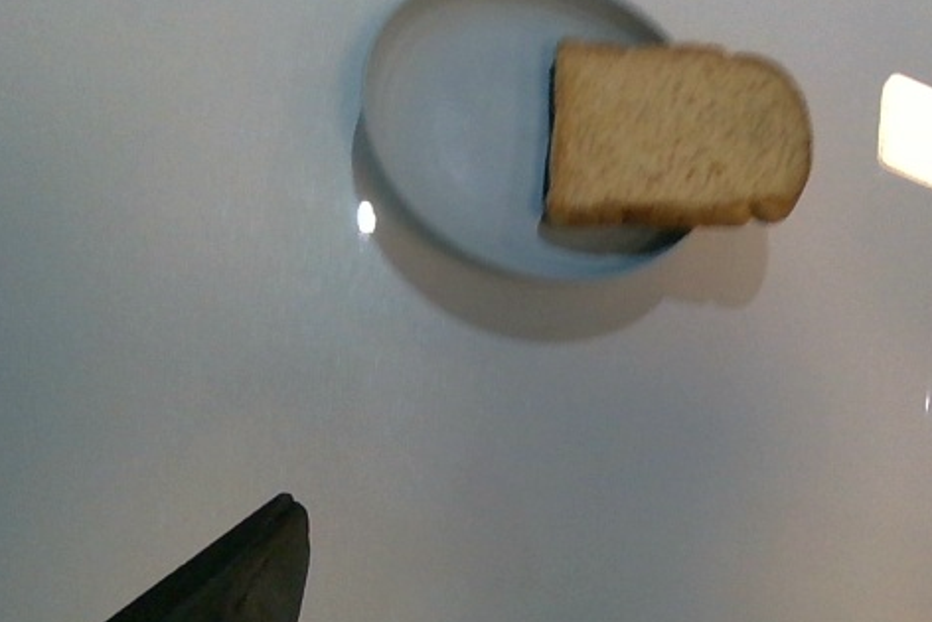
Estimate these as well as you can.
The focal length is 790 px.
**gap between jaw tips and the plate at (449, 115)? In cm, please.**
Around 35.9 centimeters.

